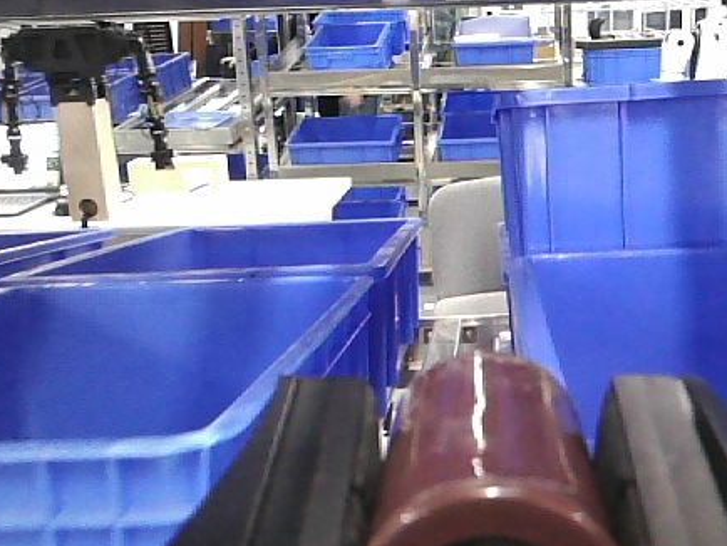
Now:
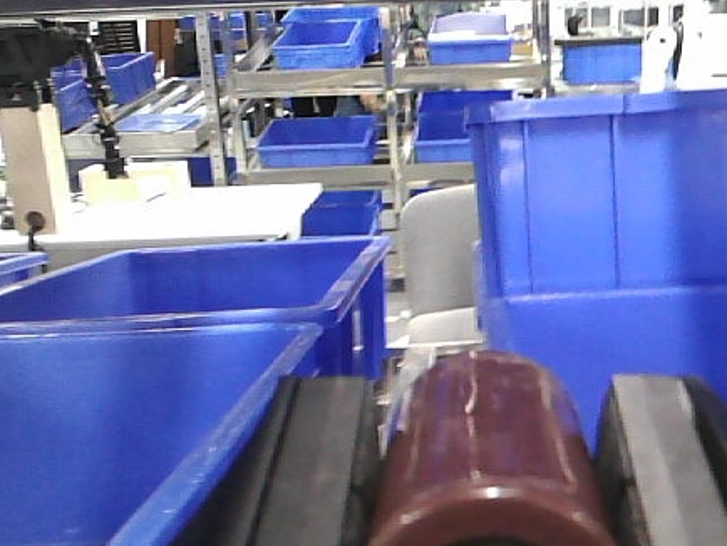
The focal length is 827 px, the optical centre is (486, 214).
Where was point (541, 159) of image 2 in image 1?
[560, 140]
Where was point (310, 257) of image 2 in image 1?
[351, 234]
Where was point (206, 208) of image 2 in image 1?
[245, 198]
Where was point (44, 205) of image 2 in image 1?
[96, 193]
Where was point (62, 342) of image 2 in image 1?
[158, 288]
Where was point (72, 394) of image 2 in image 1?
[166, 331]
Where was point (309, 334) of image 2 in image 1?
[361, 286]
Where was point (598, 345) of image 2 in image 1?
[606, 297]
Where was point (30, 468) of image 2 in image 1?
[130, 393]
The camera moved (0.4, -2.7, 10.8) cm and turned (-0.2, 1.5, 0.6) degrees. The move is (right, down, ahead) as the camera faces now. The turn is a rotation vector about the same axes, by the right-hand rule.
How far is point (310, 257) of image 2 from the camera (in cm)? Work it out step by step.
Same point in image 1: (351, 234)
Lens distortion: small
Without the rotation = (351, 234) rotated by (0.2, -1.5, -0.6) degrees = (329, 233)
Disparity in y = 233 − 257 = -24 px
Pixels from centre = 233 − 214 = 19 px
Depth = (focal length × move down − pixels from centre × move ahead) ÷ disparity = (827 × (-2.7) − 19 × 10.8) ÷ (-24) = (-2232.9 − 205.2) ÷ (-24) = -2438.1 ÷ (-24) = 101.6 cm
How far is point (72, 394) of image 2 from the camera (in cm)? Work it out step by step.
Same point in image 1: (166, 331)
Lens distortion: small
Without the rotation = (166, 331) rotated by (0.2, -1.5, -0.6) degrees = (142, 333)
Disparity in x = 142 − 72 = 70 px
Pixels from centre = 142 − 486 = -344 px
Depth = (focal length × move right − pixels from centre × move ahead) ÷ disparity = (827 × 0.4 − (-344) × 10.8) ÷ 70 = (330.8 − (-3715.2)) ÷ 70 = 4046 ÷ 70 = 57.8 cm
